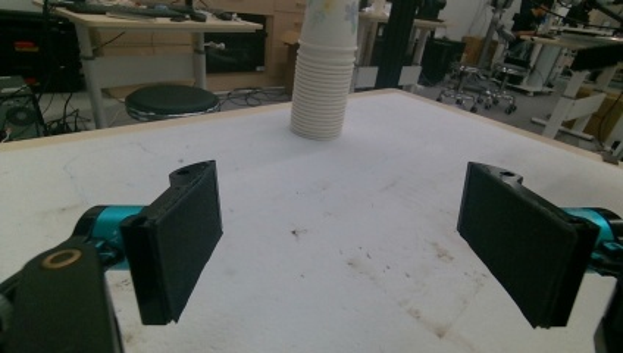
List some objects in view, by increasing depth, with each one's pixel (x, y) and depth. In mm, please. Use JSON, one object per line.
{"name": "white desk", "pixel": [351, 241], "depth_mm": 249}
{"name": "stack of paper cups", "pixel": [325, 59], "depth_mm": 368}
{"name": "black round stool", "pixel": [168, 100], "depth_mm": 1101}
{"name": "white desk", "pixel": [100, 74], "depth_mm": 1541}
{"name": "cardboard box", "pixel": [112, 38], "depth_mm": 1780}
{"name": "cardboard box", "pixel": [135, 52], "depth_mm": 1836}
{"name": "white desk", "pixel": [567, 106], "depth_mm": 2173}
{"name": "white desk", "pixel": [365, 75], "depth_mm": 2299}
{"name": "cardboard box", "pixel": [290, 38], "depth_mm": 2529}
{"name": "office chair", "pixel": [501, 71], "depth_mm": 3406}
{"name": "office chair", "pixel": [462, 72], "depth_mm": 3449}
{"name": "white desk", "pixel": [545, 53], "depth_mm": 3676}
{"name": "cardboard box", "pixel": [473, 44], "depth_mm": 3854}

